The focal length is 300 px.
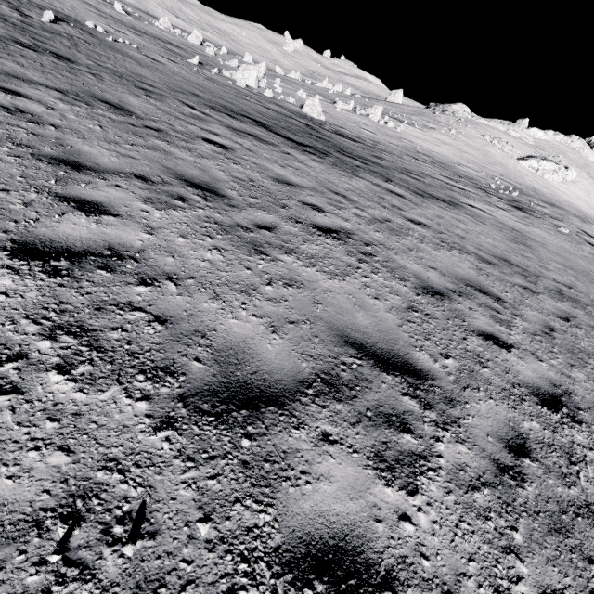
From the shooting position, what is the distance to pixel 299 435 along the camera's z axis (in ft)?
7.14

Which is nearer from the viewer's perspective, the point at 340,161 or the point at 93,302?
the point at 93,302

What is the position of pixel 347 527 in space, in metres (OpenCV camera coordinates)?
(0.31, 1.42, 1.83)

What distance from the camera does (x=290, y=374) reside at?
259cm

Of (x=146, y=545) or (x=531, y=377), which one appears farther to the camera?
(x=531, y=377)

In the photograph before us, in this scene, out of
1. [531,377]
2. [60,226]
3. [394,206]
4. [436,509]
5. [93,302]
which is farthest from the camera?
[394,206]

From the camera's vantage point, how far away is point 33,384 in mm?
1814

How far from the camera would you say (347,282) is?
4270mm

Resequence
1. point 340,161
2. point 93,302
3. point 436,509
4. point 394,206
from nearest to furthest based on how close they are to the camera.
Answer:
1. point 436,509
2. point 93,302
3. point 394,206
4. point 340,161

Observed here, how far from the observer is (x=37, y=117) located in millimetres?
4832

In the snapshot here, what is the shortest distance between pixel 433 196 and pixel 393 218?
737 cm

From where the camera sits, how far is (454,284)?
5.79 meters

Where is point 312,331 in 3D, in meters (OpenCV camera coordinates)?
(0.16, 0.37, 3.14)

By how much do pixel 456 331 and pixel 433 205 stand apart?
9.27 meters

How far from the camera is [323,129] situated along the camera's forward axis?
18328 mm

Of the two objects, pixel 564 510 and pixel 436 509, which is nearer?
pixel 436 509

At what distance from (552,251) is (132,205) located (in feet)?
58.0

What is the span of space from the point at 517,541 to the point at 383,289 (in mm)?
3049

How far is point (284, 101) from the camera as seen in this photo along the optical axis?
2259 centimetres

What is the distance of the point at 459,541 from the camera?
201 centimetres

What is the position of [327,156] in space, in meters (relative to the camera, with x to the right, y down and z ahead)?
(1.19, -5.54, 11.71)

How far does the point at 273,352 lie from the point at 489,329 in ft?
12.7

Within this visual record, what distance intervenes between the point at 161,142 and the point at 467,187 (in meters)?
22.0
